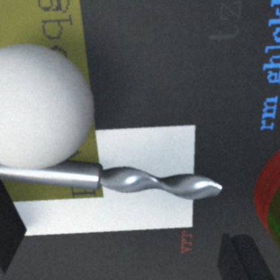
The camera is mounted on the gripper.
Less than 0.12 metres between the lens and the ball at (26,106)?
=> Yes
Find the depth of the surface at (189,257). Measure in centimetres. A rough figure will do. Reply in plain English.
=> Along the camera's viewing axis, the surface at (189,257) is 15 centimetres out.
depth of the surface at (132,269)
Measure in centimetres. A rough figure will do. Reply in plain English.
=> The range from the camera to the surface at (132,269) is 15 centimetres.
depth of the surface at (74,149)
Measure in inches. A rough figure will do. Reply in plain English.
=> The surface at (74,149) has a depth from the camera of 4 inches.
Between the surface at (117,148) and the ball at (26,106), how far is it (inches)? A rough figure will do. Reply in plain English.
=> Straight-line distance, the ball at (26,106) to the surface at (117,148): 2 inches.
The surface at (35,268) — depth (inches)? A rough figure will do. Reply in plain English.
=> From the viewpoint of this photo, the surface at (35,268) is 6 inches away.
